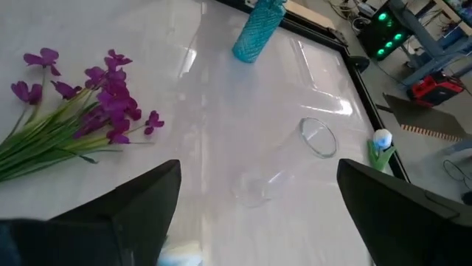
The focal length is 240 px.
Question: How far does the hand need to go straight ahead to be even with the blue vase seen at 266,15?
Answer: 0.363 metres or so.

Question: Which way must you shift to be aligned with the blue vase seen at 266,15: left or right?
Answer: I'm going with right.

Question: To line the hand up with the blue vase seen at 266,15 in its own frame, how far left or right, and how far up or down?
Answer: You'd move 0.043 metres to the right and 0.099 metres up.

